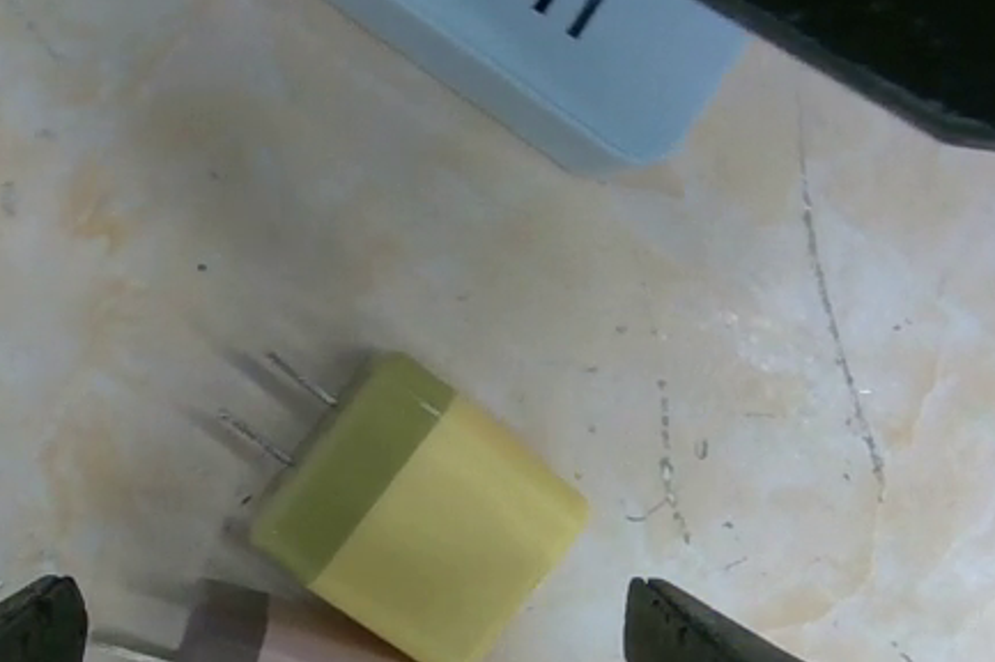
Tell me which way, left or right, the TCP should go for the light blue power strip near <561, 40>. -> right
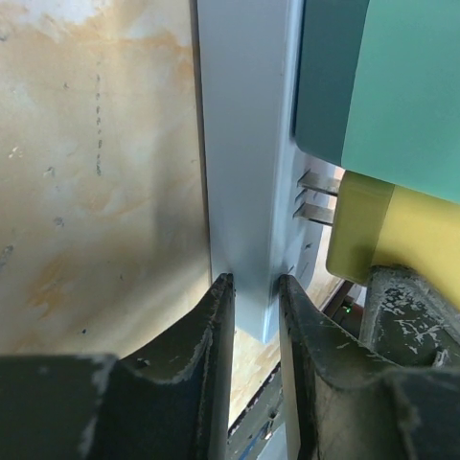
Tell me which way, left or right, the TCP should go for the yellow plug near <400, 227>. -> right
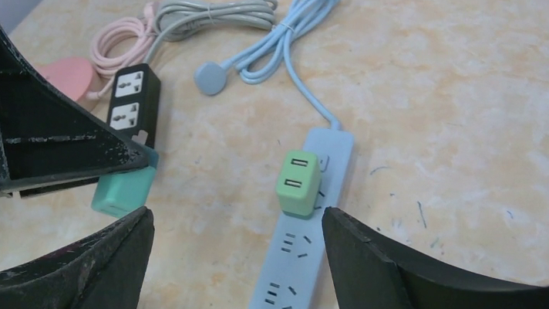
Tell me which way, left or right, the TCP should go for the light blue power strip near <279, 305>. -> right
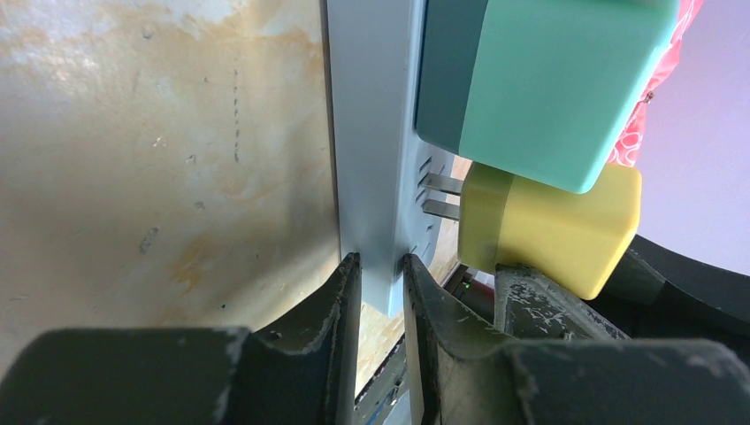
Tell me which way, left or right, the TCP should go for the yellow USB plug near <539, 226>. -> right
